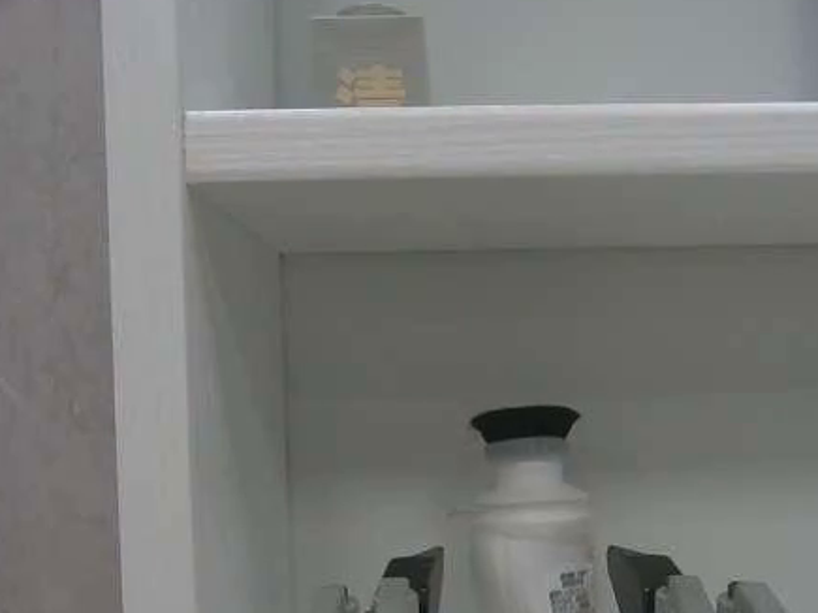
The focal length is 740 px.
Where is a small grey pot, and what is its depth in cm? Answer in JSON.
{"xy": [371, 57], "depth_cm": 20.8}
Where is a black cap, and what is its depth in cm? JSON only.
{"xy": [525, 424], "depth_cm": 21.7}
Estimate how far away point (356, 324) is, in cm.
26.2
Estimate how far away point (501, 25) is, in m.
0.257
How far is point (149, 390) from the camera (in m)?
0.167
